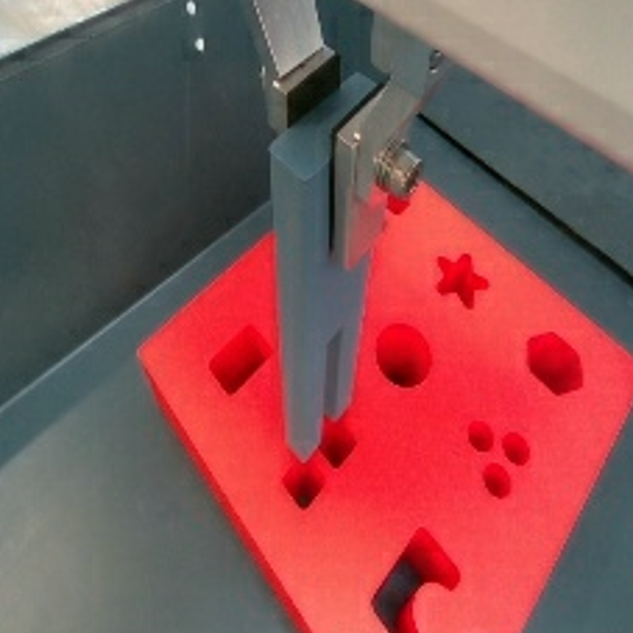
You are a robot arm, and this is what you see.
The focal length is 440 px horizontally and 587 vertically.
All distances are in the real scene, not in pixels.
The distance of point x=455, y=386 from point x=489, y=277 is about 0.07 m.
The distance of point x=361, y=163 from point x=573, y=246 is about 0.35 m.
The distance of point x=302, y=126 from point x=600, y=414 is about 0.23 m.
